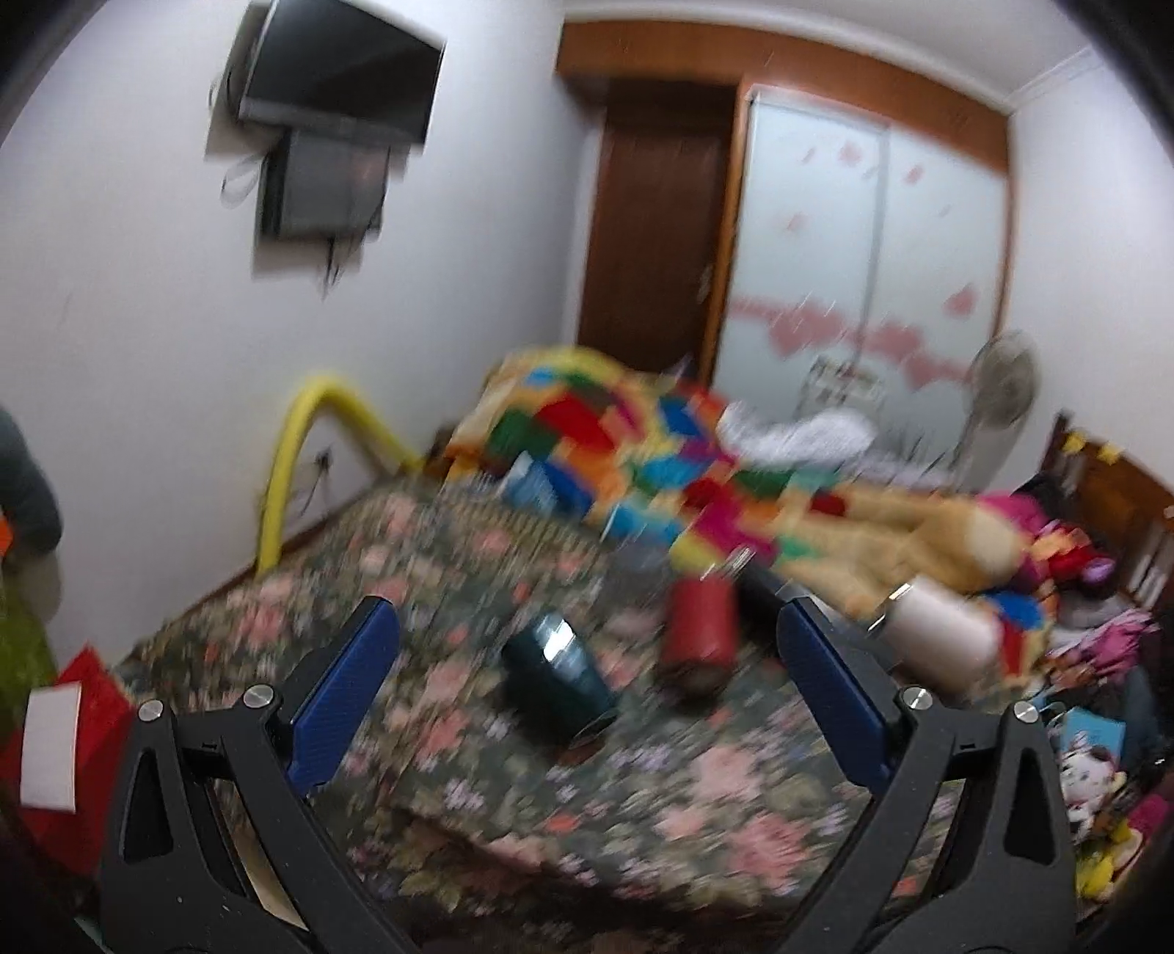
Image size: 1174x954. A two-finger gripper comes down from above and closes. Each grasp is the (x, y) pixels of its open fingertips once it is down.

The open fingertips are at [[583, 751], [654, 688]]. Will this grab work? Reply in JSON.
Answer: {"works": false, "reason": "slips"}

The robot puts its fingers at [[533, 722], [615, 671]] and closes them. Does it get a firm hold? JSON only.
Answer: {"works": true}

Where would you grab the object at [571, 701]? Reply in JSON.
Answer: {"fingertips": [[520, 707], [599, 652]]}

